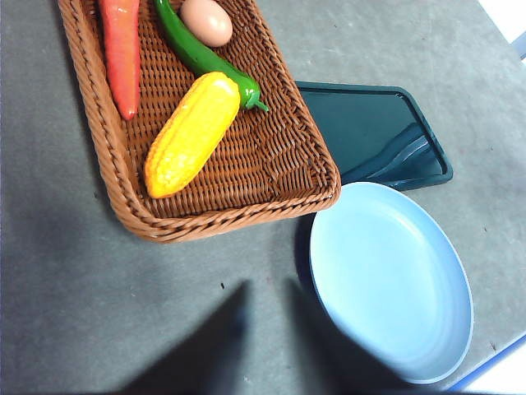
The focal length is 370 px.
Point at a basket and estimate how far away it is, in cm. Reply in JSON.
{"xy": [271, 170], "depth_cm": 37.4}
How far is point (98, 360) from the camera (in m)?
0.252
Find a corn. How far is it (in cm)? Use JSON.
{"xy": [185, 143], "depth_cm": 29.5}
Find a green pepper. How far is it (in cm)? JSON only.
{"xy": [196, 55], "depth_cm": 37.5}
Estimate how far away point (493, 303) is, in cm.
46.0
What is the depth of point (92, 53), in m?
0.290
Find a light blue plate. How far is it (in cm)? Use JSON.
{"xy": [391, 284], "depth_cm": 39.7}
